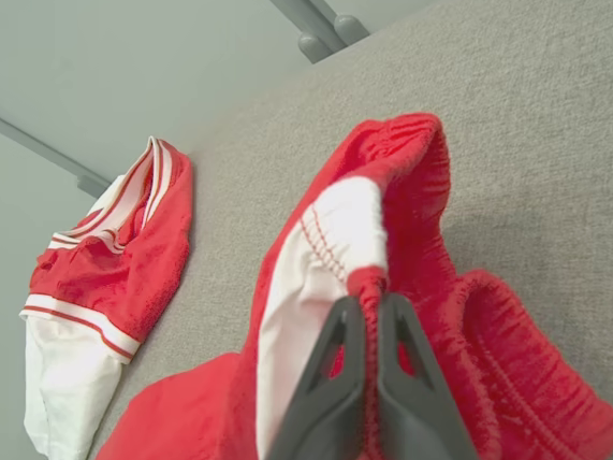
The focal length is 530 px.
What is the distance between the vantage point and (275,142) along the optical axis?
0.341 meters

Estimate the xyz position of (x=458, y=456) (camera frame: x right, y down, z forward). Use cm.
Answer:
(1.9, 2.8, 6.3)

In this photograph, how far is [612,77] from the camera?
180mm

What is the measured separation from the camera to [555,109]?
19.0 centimetres

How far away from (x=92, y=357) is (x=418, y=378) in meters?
0.318

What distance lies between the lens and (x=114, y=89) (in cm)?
98.3

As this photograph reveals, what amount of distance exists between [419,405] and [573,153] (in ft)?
0.448

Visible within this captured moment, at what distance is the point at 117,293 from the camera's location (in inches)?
14.56

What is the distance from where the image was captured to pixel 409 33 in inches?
11.47

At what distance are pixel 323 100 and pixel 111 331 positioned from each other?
197mm

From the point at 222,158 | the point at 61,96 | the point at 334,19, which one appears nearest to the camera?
the point at 222,158

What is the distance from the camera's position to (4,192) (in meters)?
1.121

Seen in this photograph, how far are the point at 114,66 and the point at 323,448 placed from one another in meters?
0.969

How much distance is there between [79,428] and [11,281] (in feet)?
2.902

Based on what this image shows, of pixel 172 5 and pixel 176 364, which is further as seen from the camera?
pixel 172 5

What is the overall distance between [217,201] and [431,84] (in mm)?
173

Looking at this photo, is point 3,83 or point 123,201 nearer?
point 123,201

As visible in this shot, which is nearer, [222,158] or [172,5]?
[222,158]

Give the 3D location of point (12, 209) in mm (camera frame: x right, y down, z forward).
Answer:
(-594, -41, 1127)

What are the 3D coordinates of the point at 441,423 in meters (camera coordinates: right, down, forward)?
(0.018, 0.026, 0.069)

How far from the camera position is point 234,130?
0.403m

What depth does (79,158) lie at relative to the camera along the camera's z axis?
1.193 meters

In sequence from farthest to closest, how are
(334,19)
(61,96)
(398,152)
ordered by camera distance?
(61,96) → (334,19) → (398,152)
